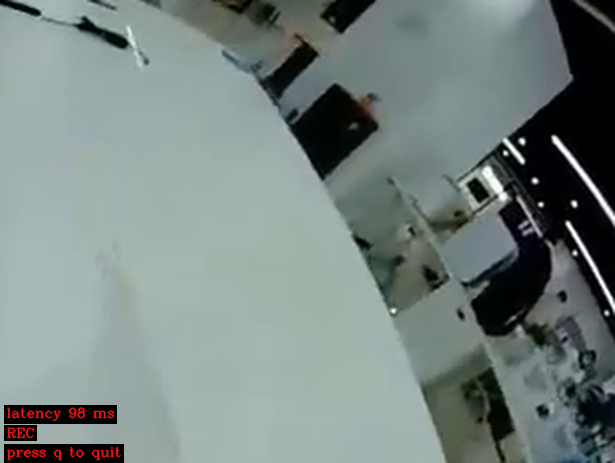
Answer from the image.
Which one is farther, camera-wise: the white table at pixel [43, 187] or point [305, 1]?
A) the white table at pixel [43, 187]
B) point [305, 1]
B
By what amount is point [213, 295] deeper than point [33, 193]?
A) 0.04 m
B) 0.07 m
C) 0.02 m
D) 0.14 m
D
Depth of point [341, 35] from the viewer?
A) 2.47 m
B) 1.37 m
A
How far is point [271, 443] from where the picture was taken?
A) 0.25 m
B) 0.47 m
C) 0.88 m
B
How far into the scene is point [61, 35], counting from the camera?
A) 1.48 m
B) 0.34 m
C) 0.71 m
C
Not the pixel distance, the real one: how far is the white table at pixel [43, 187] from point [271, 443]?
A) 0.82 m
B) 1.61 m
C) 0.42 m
C
